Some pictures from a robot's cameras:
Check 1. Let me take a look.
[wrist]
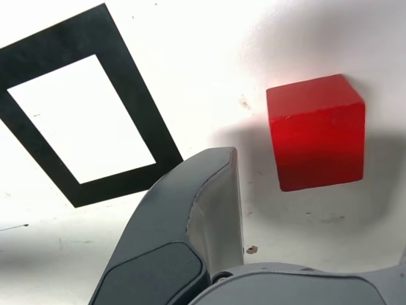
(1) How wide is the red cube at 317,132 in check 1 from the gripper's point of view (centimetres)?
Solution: 3.9
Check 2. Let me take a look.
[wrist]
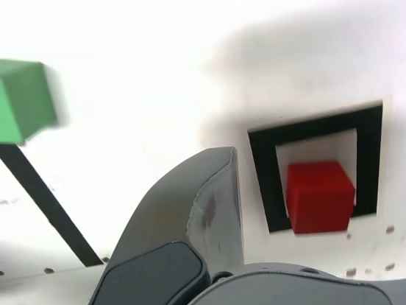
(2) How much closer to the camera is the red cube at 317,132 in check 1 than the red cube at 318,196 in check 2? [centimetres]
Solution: 7.9
